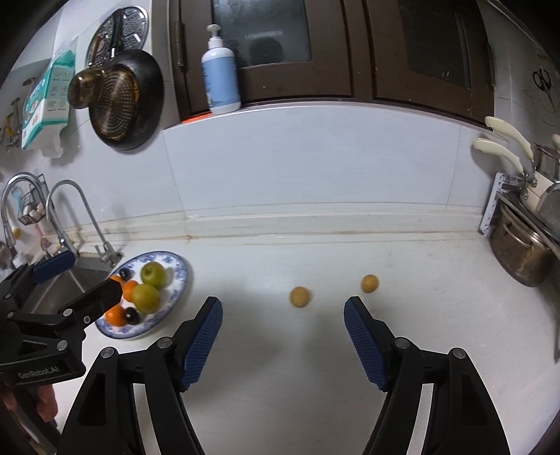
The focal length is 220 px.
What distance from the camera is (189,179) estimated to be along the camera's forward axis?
402 millimetres

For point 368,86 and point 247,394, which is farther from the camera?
point 368,86

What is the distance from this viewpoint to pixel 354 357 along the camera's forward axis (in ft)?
0.735

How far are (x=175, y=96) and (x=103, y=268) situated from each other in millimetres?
468

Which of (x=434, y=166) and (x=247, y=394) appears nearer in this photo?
(x=247, y=394)

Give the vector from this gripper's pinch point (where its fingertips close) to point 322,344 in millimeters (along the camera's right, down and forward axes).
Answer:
(48, 94, 116)

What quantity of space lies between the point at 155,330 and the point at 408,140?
537mm

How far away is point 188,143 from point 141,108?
123mm

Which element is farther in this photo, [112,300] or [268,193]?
[268,193]

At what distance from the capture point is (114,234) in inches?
19.47

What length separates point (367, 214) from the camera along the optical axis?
0.401 m

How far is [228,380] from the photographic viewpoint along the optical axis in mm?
213

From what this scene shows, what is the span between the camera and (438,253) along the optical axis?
0.349 meters

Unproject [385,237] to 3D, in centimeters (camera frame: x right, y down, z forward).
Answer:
(20.8, -0.7, 40.6)

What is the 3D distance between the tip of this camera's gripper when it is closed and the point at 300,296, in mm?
164

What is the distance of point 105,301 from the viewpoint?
9.5cm

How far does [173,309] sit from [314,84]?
0.476m

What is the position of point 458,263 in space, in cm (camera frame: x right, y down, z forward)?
(34.4, 4.5, 31.8)

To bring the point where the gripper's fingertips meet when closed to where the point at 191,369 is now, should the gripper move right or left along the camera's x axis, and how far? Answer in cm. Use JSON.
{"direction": "left", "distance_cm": 3.7}

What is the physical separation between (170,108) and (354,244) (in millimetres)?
468

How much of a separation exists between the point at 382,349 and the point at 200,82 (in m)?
0.503

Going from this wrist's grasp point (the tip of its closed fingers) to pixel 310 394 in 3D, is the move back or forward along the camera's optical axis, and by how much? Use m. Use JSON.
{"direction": "forward", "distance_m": 0.064}

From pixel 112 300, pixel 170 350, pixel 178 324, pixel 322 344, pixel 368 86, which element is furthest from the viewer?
pixel 368 86

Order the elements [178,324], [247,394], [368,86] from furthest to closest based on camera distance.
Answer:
1. [368,86]
2. [178,324]
3. [247,394]

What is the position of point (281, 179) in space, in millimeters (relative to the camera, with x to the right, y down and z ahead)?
(-3, -115, 390)

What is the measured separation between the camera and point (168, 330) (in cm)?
27.2

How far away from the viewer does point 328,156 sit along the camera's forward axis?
357 millimetres
